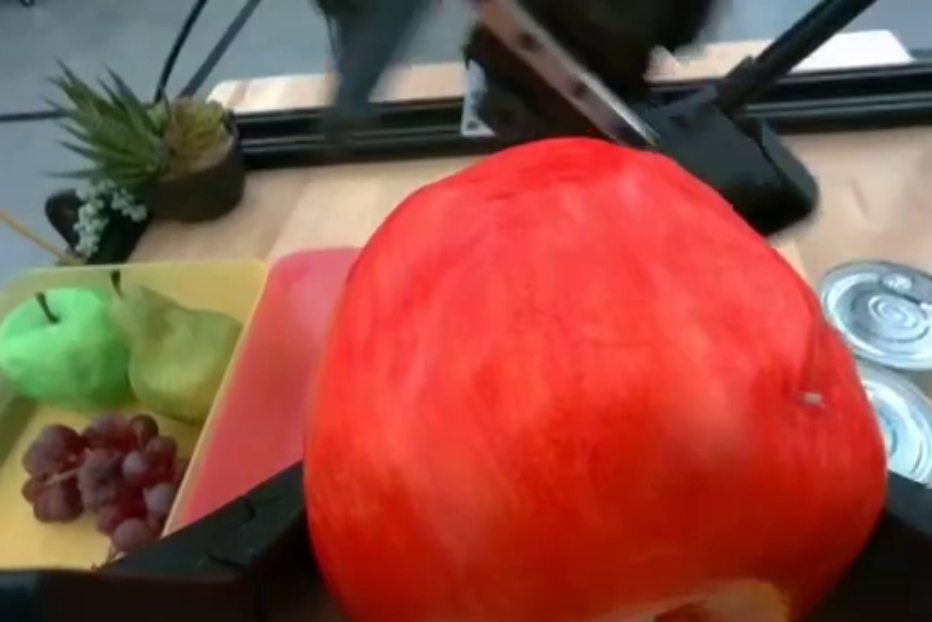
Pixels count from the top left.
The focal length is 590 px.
Which half of the photo, right or left, would you crop off to get rid of the green apple at column 59, row 345?
(1) right (2) left
Answer: 2
Pushing the pear at column 181, row 338 rightward: does that bring it nearer the image centre?
(1) no (2) yes
Answer: 2
Where should a robot be, right or left of the pear at column 181, row 338, to pull it away from the side edge of the picture it's nearest?
(1) left (2) right
Answer: 2
